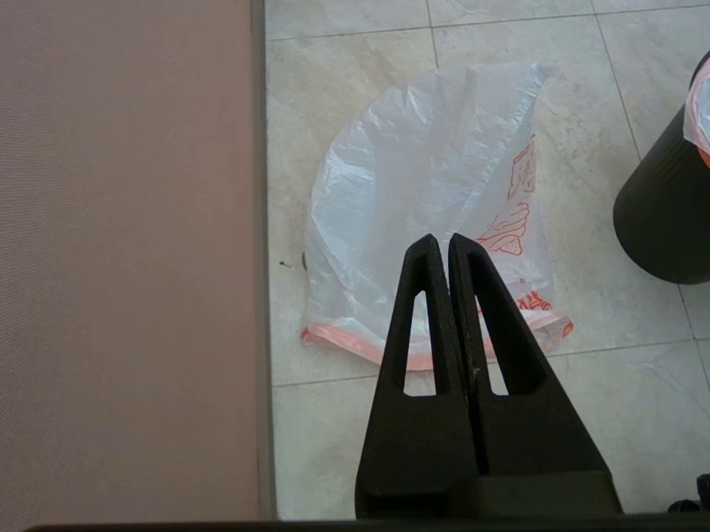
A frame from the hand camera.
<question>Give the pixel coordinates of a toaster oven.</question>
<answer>I can't see the toaster oven here.</answer>
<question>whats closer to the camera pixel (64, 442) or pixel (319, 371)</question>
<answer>pixel (64, 442)</answer>
